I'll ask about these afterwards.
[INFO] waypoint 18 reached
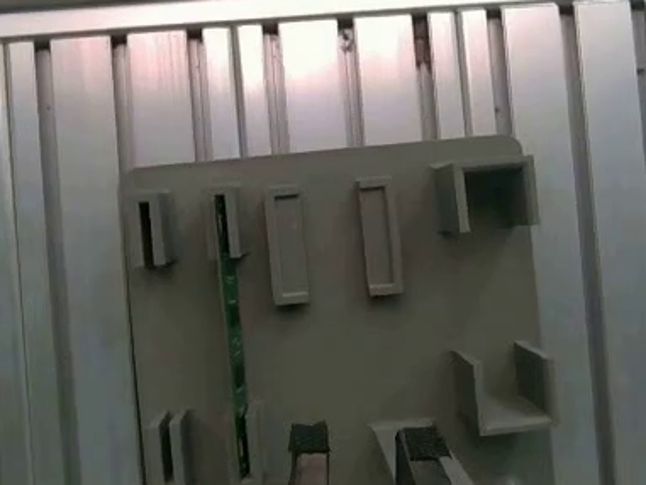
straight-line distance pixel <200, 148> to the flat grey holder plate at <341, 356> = 13 cm
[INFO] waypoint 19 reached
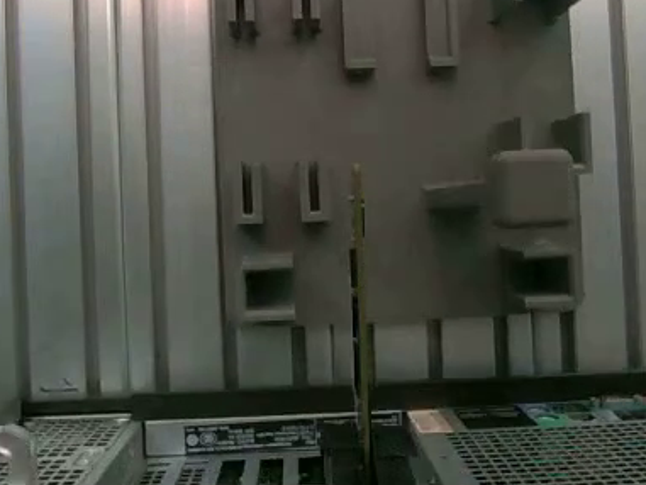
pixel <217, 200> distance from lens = 39 cm
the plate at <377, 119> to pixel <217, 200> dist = 10 cm
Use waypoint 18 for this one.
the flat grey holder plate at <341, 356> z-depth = 35 cm
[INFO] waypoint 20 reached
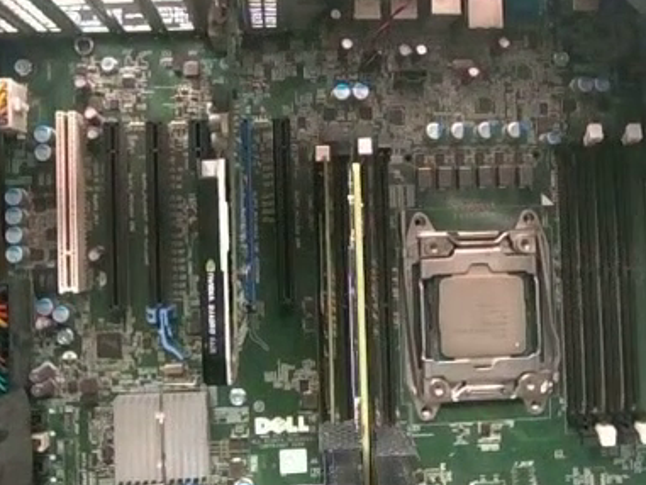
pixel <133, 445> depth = 32 cm
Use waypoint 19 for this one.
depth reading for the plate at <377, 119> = 38 cm
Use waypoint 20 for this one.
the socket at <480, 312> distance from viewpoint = 33 cm
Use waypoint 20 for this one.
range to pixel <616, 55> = 34 cm
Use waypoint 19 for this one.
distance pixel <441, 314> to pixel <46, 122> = 25 cm
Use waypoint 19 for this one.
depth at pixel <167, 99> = 39 cm
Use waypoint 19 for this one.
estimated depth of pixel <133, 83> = 39 cm
